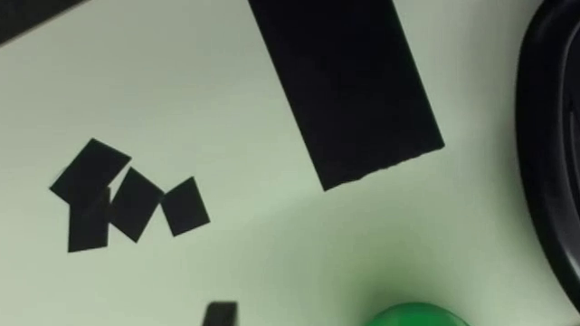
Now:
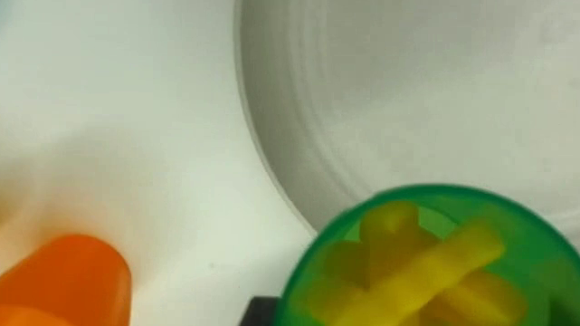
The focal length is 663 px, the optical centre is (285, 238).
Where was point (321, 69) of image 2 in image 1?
out of view
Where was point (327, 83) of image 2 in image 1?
out of view
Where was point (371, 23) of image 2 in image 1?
out of view
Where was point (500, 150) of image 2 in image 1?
out of view
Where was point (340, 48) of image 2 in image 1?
out of view
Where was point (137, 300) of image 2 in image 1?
out of view
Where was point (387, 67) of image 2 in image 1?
out of view
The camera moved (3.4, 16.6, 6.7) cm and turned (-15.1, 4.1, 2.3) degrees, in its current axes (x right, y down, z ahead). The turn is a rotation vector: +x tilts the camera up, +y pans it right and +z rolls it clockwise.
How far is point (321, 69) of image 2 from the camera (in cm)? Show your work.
Match in image 1: out of view, so can't triangulate
Depth by eye ≈ 28.3 cm
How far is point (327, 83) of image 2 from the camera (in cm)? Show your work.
Match in image 1: out of view, so can't triangulate
Depth by eye ≈ 28.6 cm
